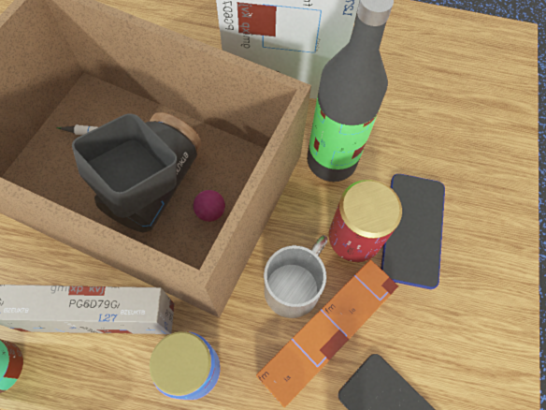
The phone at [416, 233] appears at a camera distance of 65 cm.
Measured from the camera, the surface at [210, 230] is 65 cm away.
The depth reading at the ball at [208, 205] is 62 cm.
